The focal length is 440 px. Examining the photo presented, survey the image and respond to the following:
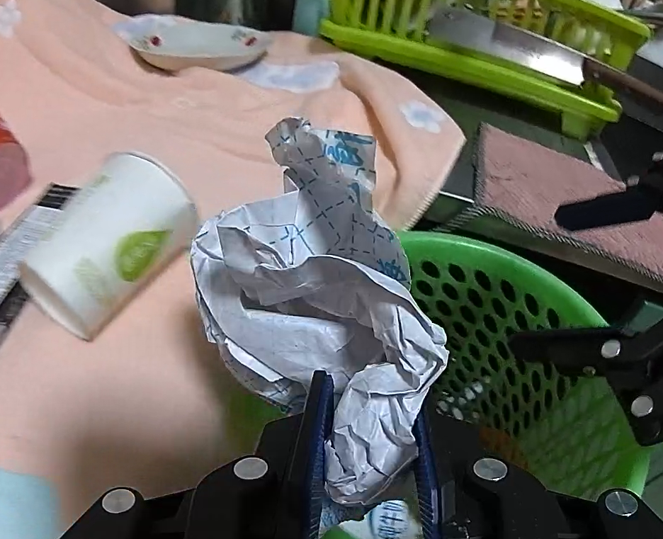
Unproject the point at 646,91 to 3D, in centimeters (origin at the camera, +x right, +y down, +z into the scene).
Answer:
(34.9, -20.5, 36.9)

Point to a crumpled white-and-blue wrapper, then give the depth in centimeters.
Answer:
(316, 285), 12.1 centimeters

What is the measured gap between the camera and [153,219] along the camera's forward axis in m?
0.199

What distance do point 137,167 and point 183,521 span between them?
0.593 feet

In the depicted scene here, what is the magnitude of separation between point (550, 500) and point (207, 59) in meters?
0.495

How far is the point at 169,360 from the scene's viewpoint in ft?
0.653

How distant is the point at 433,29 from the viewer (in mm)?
434

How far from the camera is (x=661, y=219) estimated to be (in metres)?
0.355

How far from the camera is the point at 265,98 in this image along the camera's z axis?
1.314 ft

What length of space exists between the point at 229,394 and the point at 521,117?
0.485 metres

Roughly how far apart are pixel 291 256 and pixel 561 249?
28.7cm

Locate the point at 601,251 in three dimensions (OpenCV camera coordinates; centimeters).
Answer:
(22.7, -1.6, 31.8)

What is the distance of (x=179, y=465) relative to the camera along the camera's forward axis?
0.543 feet

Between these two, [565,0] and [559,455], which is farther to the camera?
[565,0]

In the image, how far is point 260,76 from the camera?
1.554 feet

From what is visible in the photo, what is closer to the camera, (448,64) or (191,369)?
(191,369)

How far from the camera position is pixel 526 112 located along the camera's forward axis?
50.8 centimetres

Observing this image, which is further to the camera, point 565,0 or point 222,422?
point 565,0

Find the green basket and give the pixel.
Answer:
(516, 328)
